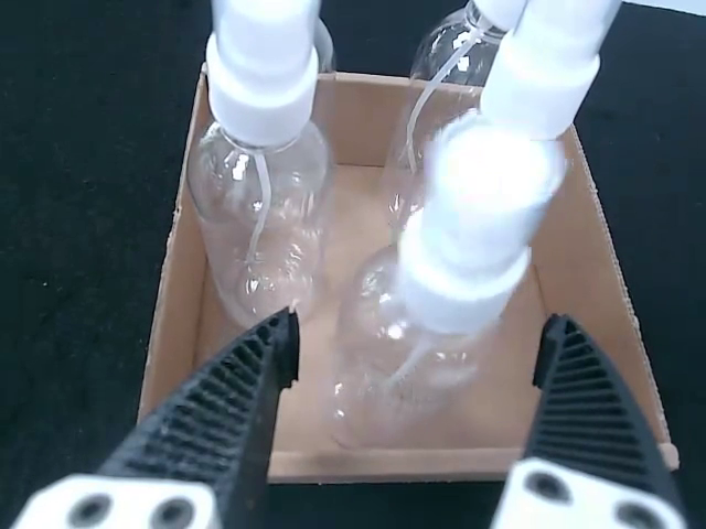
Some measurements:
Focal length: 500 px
Depth of the point at (188,435) from the viewer in cm? Number only.
Answer: 8.9
Along the viewing direction, how far away is the point at (352,116) in cm? Number only.
Answer: 22.9
distance from camera to the point at (570,276) in cm? Number only.
Answer: 20.4
Out of the point at (49,369) and the point at (649,39), which is closer in?
Answer: point at (49,369)
How much extra distance from the camera does the point at (692,132) have compared with the point at (52,422) in cm? Number only.
Answer: 10.1
Length of the straight line joining the point at (649,39) and the point at (188,435) in cm? Number only.
Answer: 36.3
